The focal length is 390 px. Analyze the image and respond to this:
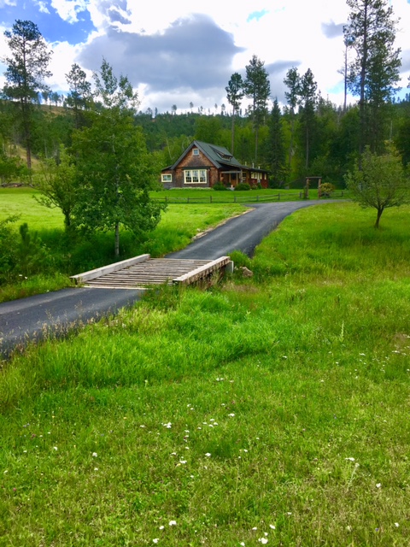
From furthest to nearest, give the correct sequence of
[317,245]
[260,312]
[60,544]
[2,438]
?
[317,245]
[260,312]
[2,438]
[60,544]

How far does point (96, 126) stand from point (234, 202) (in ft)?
77.3

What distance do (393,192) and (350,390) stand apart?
1685cm

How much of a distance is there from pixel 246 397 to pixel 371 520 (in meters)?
2.48

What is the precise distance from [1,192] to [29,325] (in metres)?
39.7

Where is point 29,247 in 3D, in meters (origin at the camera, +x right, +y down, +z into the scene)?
(-6.09, -0.90, 13.61)

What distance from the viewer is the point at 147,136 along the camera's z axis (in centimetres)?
1614

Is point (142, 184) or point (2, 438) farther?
point (142, 184)

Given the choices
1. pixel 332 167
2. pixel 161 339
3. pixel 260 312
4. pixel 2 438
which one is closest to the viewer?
pixel 2 438

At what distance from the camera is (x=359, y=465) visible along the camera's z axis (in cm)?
418

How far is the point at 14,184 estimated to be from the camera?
54438mm

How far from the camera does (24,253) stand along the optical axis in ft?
44.1

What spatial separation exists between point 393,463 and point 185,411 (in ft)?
8.32

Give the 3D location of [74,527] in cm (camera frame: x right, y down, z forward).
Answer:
(-109, 213, 329)

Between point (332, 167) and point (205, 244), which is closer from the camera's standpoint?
point (205, 244)

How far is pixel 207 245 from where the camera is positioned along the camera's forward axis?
18641 mm

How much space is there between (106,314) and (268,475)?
5.95m

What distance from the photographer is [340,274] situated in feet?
50.6

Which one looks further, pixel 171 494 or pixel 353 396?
pixel 353 396

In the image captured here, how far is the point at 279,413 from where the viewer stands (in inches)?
207

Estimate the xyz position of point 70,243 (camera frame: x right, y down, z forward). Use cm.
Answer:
(-575, -130, 1675)

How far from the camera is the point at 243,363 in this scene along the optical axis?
714 cm

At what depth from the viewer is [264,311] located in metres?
9.98
